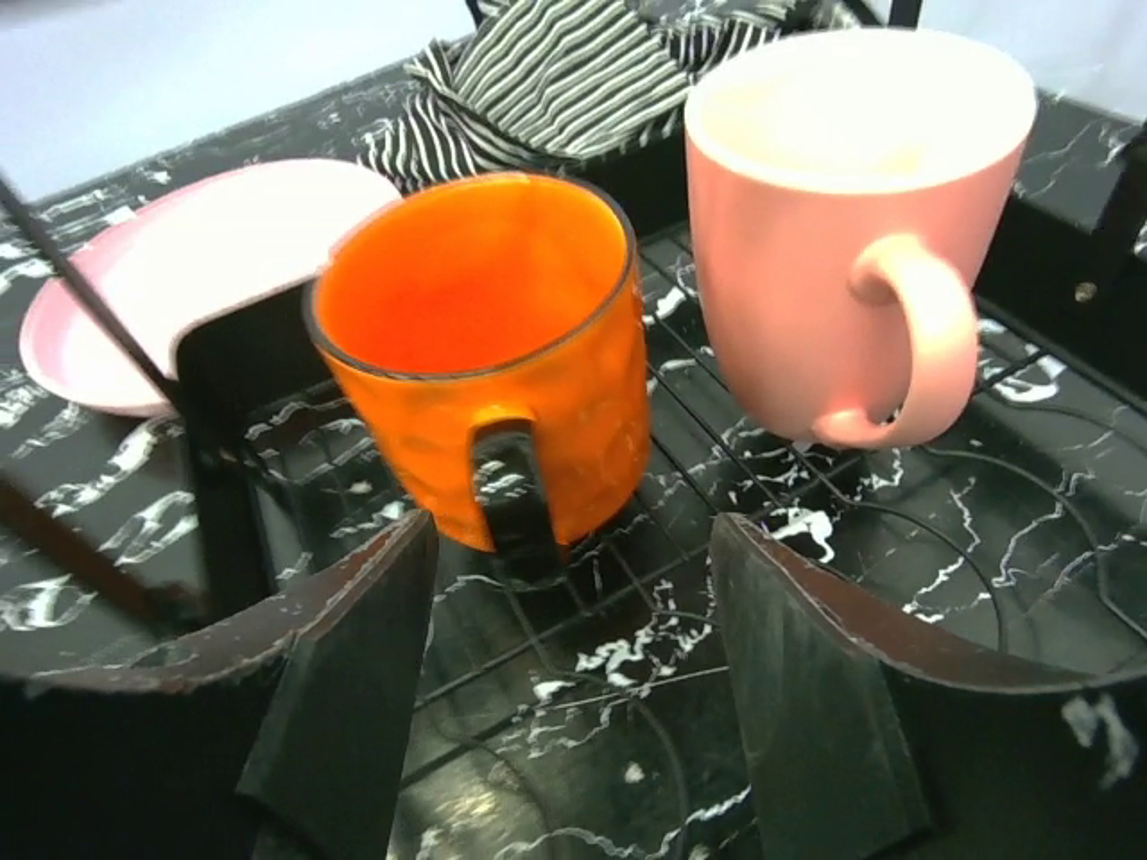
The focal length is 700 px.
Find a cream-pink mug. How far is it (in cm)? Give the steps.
Location: (791, 142)
Edges: (689, 195), (981, 262)
Span in the image = √((981 - 689)² + (262 - 195)²) = 300 px
True span ≈ 7.5 cm
Distance = focal length × true span / span in the image = 700 × 7.5 / 300 = 17.5 cm
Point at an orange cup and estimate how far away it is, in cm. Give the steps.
Location: (475, 314)
Edges: (416, 194), (614, 512)
Span in the image = √((614 - 416)² + (512 - 194)²) = 375 px
True span ≈ 10.9 cm
Distance = focal length × true span / span in the image = 700 × 10.9 / 375 = 20.3 cm
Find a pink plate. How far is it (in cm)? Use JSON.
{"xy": [237, 237], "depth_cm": 41.6}
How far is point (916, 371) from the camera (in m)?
0.147
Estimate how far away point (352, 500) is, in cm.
28.2
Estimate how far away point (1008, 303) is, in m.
0.257
